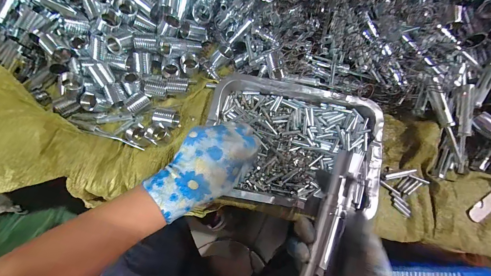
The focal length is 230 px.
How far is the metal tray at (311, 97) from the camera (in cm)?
33.9
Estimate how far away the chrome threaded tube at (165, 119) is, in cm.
35.4
